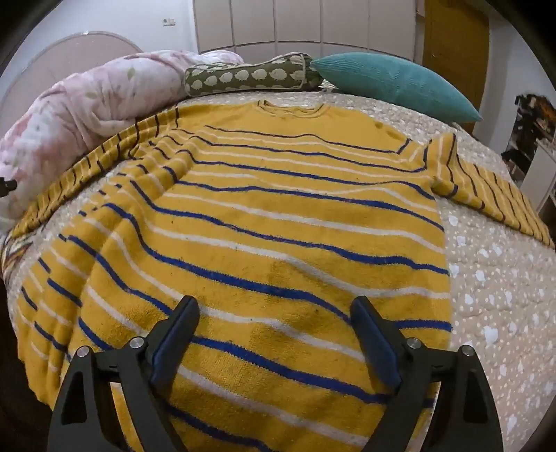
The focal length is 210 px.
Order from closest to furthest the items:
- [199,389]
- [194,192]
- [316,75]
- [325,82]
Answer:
[199,389]
[194,192]
[316,75]
[325,82]

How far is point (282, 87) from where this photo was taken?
44.2 centimetres

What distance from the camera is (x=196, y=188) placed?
6.51 inches

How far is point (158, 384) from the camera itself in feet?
0.17

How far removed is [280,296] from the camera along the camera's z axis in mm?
99

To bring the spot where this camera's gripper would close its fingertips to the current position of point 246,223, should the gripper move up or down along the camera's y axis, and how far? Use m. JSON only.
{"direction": "up", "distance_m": 0.047}

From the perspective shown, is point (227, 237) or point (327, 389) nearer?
point (327, 389)

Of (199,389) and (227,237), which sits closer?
(199,389)

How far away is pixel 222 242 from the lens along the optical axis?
122 mm

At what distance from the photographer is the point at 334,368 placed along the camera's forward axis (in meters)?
0.08

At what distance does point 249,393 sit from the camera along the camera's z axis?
0.227ft

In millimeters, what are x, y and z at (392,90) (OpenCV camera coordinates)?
(256, -323, 323)

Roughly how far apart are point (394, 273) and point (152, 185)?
19.1 centimetres

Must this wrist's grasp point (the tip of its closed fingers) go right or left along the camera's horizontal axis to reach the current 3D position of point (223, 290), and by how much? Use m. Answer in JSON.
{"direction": "left", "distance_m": 0.027}

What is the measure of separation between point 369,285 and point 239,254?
72mm

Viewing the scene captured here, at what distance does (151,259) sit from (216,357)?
74 millimetres

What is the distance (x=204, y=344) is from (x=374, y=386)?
78 mm

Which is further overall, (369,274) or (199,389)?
(369,274)

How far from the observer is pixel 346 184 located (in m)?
0.15

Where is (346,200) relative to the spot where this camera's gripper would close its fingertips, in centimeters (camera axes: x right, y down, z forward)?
(4.8, -6.4, 0.8)

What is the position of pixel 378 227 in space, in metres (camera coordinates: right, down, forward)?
(0.065, -0.008, 0.123)

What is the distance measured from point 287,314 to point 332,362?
3.1cm

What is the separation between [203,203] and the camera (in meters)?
0.15

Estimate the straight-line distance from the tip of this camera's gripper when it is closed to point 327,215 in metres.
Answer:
0.06

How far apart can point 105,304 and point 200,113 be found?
346 mm

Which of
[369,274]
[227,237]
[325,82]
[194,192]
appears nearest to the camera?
[369,274]

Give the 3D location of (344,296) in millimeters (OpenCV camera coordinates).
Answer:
(35, 28, 101)
